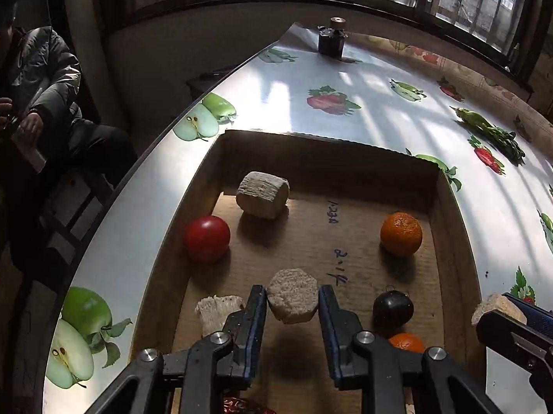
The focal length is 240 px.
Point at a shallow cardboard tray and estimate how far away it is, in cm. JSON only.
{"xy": [356, 182], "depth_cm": 20.6}
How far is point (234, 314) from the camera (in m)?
0.096
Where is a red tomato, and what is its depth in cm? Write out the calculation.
Location: (208, 234)
Opposite edges: (207, 215), (207, 263)
Size in pixels = 263 - 215 = 48 px
Real size ≈ 3.2 cm
Depth = focal length * real size / size in pixels = 240 * 3.2 / 48 = 16.0 cm
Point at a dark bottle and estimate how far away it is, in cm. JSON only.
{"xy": [333, 37], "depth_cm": 37.6}
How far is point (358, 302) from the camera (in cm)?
15.1
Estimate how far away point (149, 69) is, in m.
1.079
